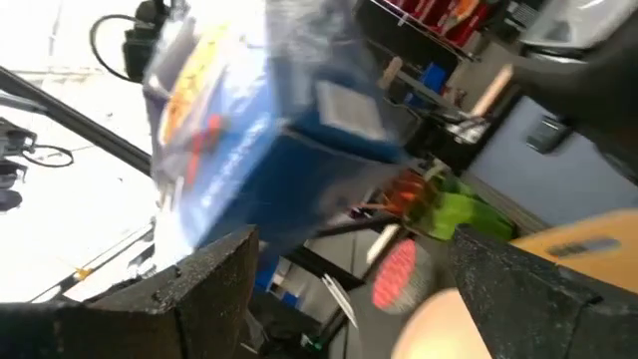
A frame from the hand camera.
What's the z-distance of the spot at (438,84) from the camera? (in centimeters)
Around 356.3 centimeters.
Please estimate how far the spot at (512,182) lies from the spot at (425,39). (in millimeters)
They're about 3664 millimeters apart.
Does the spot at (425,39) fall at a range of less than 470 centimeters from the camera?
Yes.
